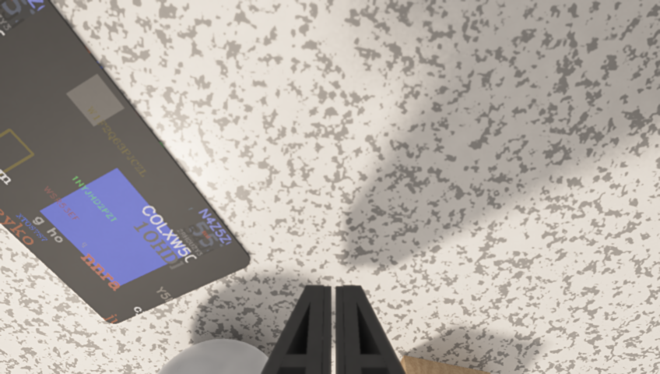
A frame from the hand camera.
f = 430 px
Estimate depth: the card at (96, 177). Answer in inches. About 4.3 in from the camera.
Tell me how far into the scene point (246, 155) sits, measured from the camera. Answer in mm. Approximately 106 mm.
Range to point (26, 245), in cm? 12.0 cm, roughly.
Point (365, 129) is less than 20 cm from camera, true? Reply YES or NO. YES
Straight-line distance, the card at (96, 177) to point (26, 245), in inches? Roughly 1.3 in in a straight line.
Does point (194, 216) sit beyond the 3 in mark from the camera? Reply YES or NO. YES
